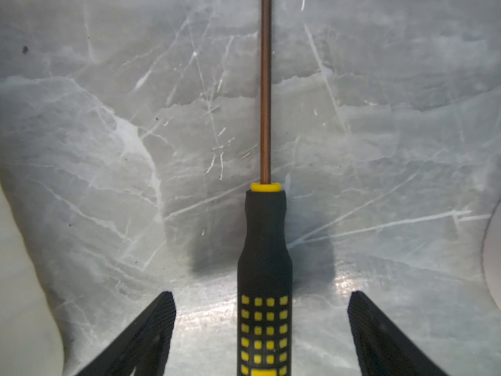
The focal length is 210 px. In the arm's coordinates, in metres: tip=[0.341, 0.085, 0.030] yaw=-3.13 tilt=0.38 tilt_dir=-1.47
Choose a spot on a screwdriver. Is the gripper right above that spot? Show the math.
Screwdriver: at (265, 268)
Going straight down, the gripper lands at: (264, 303)
Gap right in the image ≈ 0.000 m
Gap up in the image ≈ 0.018 m
Image right, in the arm's axes = (cos(yaw), sin(yaw)) = (cos(-3.13), sin(-3.13)) = (-1.000, -0.012)
Image up, in the arm's axes = (-sin(yaw), cos(yaw)) = (0.012, -1.000)
Move = gap right × image right + gap up × image up = 0.000 × (-1.000, -0.012) + 0.018 × (0.012, -1.000) = (0.000, -0.018) m
Goal = tip + move = (0.341, 0.085) + (0.000, -0.018) = (0.341, 0.067) m
Distance to move = √(0.000² + (-0.018)²) = 0.018 m
Lined up (within 0.02 m)? 0.018 < 0.02, so yes
